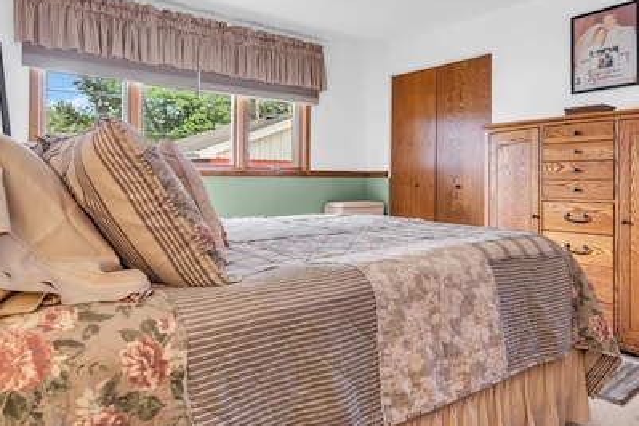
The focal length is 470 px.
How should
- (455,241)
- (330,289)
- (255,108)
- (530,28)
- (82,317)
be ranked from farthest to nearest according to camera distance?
(255,108) > (530,28) > (455,241) > (330,289) > (82,317)

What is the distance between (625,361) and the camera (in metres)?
2.55

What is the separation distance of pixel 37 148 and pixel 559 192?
2.73m

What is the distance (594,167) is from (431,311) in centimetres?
193

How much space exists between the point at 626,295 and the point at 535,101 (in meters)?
1.66

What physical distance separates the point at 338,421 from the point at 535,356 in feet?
2.72

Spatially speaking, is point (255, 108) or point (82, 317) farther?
point (255, 108)

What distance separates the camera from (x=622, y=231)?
2546 millimetres

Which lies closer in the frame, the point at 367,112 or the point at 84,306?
the point at 84,306

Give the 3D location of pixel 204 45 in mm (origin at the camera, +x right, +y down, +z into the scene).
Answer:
(-943, -1398, 3893)

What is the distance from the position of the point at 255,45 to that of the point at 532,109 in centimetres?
244

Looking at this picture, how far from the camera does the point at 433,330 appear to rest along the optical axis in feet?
4.41

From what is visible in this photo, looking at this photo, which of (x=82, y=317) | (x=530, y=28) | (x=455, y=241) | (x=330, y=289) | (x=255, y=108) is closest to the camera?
(x=82, y=317)

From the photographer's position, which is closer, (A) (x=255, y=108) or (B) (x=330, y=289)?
(B) (x=330, y=289)

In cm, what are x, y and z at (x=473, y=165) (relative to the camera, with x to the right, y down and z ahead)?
(139, -43, 407)

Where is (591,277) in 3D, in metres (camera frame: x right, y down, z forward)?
(1.64, 0.39, 2.70)

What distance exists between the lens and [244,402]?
995 millimetres

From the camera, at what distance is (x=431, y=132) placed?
4417 mm

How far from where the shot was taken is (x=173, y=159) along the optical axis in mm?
1580

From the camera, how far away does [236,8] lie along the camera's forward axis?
386 cm

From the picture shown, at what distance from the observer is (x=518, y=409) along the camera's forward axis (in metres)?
1.62

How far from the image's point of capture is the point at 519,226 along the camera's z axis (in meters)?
3.08

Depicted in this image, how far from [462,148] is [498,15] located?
1176 millimetres
